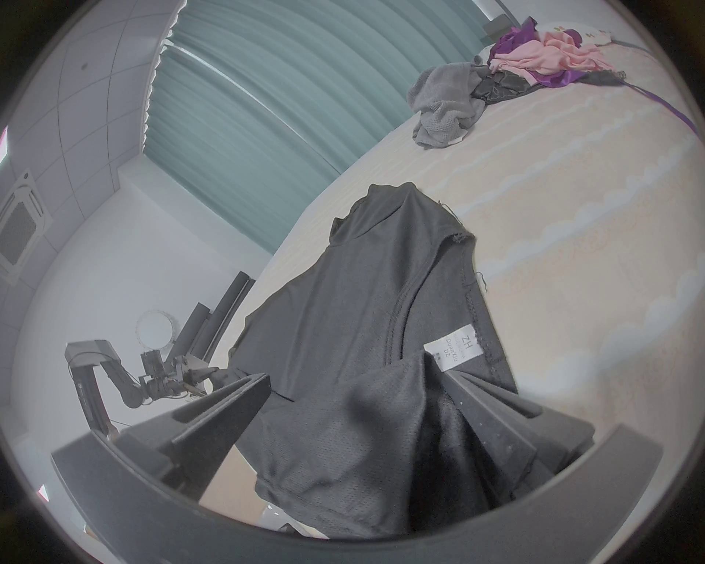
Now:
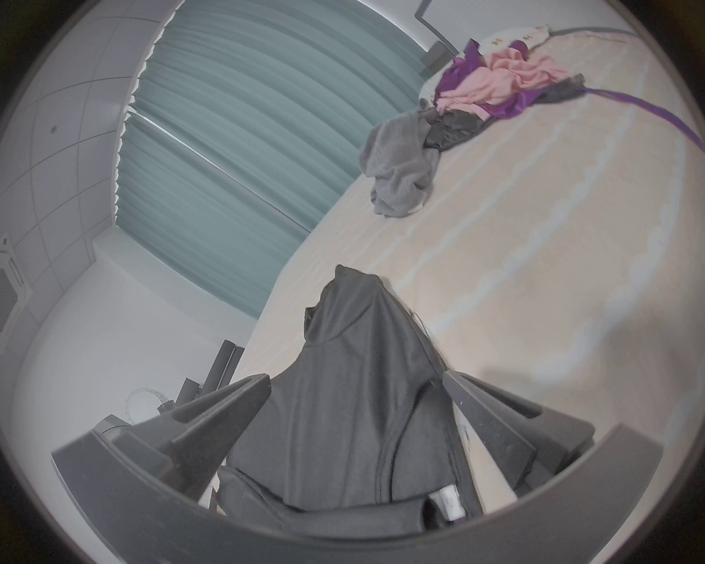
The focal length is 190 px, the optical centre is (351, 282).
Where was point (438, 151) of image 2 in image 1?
[485, 103]
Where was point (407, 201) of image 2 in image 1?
[448, 131]
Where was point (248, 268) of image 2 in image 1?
[273, 203]
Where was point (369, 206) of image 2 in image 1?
[411, 142]
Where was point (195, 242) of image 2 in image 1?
[224, 172]
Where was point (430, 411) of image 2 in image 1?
[451, 263]
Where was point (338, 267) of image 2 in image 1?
[372, 186]
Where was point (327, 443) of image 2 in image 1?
[339, 315]
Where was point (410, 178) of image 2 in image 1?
[455, 113]
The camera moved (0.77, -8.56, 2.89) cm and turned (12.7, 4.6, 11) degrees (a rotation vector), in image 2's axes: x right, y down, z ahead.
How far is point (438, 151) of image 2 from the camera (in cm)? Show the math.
Match in image 1: (485, 103)
Lens distortion: too large to triangulate
Depth by eye ~ 32.2 cm
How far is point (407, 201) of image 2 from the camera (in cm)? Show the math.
Match in image 1: (448, 131)
Lens distortion: too large to triangulate
Depth by eye ~ 26.8 cm
